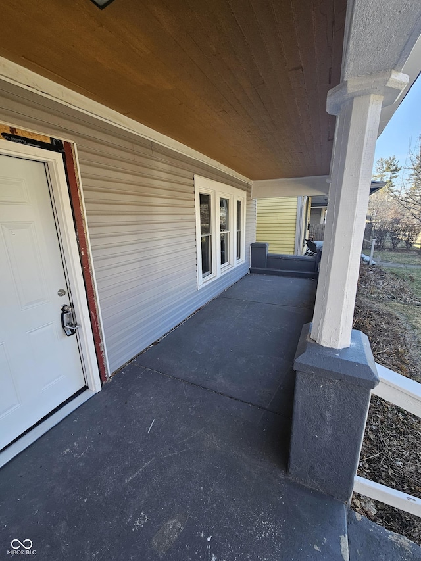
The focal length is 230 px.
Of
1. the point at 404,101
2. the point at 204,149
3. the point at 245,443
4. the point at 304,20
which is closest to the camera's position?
the point at 304,20

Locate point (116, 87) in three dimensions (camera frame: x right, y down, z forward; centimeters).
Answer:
(-72, -148, 175)

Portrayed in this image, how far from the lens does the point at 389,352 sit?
320cm

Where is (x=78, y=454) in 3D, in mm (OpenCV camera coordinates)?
(-946, 1250, 1640)

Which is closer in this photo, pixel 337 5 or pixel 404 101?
pixel 337 5

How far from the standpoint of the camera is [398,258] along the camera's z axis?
934cm

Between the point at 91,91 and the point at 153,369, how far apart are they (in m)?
2.63

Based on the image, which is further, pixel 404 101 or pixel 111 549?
pixel 404 101

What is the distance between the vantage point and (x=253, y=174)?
5.53m

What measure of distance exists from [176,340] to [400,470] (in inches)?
97.8

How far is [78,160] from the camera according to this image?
1939 mm

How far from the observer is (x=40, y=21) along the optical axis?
112 centimetres

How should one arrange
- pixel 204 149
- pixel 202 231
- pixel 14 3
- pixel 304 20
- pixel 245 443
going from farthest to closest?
pixel 202 231 > pixel 204 149 > pixel 245 443 > pixel 304 20 > pixel 14 3

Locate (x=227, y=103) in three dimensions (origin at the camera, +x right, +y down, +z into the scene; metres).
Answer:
(0.15, -1.59, 2.05)

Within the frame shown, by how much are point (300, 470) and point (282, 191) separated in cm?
622

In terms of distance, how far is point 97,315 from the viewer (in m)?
2.18

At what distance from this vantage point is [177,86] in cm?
175

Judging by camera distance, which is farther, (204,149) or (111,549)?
(204,149)

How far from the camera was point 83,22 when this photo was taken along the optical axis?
3.72ft

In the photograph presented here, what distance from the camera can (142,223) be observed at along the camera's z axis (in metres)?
2.71

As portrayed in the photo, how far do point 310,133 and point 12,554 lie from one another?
14.2 ft

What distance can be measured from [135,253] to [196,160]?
201cm

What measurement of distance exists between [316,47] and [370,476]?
2.99 m
